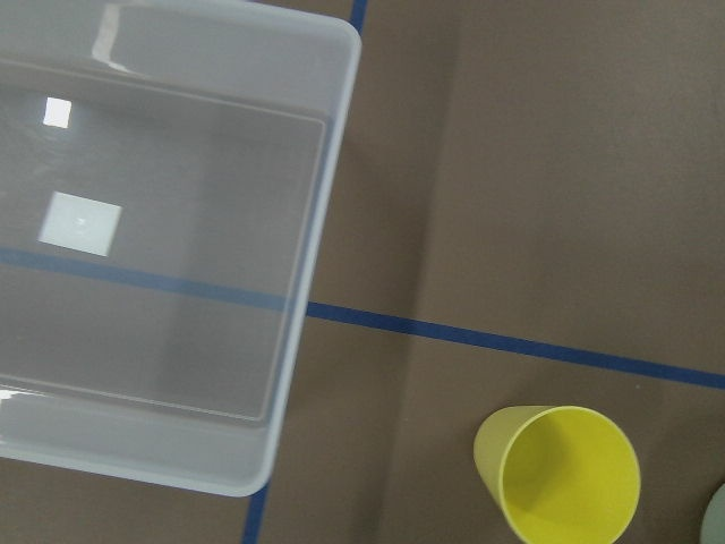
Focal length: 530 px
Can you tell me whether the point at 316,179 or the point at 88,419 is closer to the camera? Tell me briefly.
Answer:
That's the point at 88,419.
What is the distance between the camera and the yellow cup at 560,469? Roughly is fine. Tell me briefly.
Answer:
It's 347 mm away.
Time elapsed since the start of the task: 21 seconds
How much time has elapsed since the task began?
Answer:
21 seconds
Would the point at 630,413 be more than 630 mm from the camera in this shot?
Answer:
no
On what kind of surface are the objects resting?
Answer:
A brown surface with blue lines
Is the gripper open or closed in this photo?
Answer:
The gripper is not visible, so its state cannot be determined.
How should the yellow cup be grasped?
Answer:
Gently, without squeezing its sides
